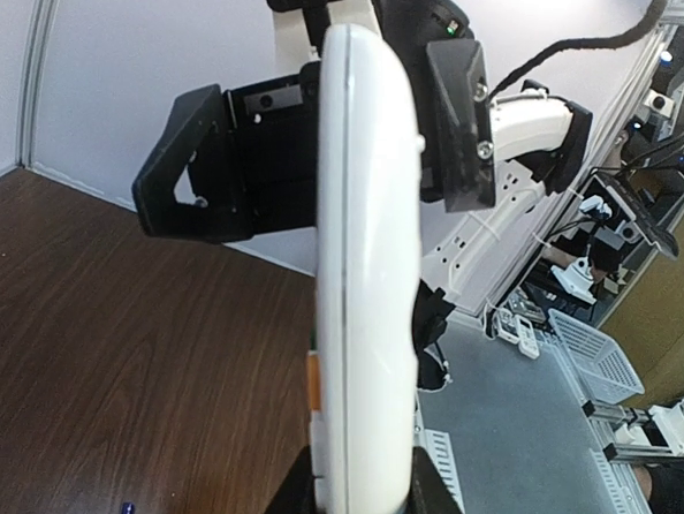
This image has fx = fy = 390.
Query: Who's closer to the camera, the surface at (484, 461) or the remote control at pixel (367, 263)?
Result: The remote control at pixel (367, 263)
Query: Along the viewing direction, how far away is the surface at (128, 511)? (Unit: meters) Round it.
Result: ~0.25 meters
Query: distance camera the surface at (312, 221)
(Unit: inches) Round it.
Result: ~7 inches
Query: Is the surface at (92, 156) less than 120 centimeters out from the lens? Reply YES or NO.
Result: YES
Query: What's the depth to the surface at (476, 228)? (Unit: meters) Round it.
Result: ~0.45 meters
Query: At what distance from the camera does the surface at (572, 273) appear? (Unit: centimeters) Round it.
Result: ~120 centimeters
